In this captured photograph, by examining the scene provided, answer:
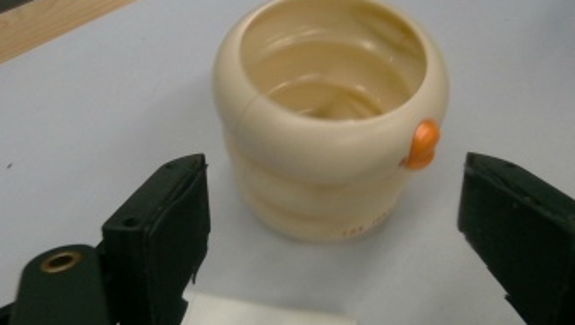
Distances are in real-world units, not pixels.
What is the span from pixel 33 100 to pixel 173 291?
0.255 metres

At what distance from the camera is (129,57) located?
0.948 ft

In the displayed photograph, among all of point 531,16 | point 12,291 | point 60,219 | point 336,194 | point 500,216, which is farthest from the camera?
point 531,16

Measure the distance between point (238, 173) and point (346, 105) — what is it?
6.9 cm

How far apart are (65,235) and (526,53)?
14.11 inches

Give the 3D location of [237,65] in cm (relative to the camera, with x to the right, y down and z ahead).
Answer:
(-2.0, -3.8, 14.7)

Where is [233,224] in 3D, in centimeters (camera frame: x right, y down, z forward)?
(-3.1, 3.6, 21.8)

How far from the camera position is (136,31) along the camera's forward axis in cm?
30.5

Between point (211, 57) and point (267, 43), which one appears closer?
point (267, 43)

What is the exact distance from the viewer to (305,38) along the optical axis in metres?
0.184

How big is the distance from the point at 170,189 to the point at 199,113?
188 millimetres

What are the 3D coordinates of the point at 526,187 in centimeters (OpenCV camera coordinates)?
(5.1, 0.5, 7.7)

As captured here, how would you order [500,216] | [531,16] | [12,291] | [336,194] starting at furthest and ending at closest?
[531,16]
[12,291]
[336,194]
[500,216]

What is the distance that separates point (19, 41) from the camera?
327 millimetres

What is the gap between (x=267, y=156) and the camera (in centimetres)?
14.3

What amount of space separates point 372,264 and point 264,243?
0.061 m

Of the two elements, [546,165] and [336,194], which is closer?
[336,194]

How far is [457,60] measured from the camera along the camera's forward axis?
0.293 m

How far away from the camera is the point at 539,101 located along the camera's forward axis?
0.886 ft

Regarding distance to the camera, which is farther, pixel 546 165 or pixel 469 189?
pixel 546 165

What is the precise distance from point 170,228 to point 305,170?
0.241ft

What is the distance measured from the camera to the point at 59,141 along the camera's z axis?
0.247 meters

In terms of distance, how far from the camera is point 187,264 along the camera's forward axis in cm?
8.4
